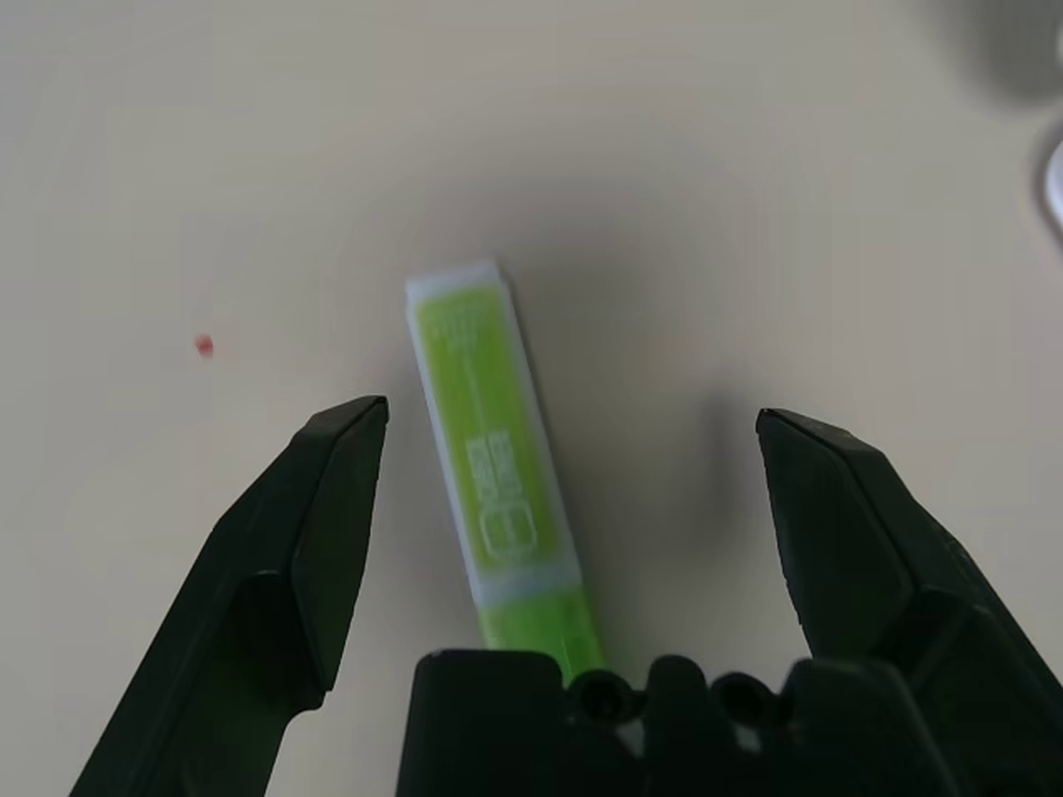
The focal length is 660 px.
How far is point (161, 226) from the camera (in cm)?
17.4
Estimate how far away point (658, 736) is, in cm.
5.7
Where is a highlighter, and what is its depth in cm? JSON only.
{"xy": [494, 455], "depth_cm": 15.5}
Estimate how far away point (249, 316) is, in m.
0.169
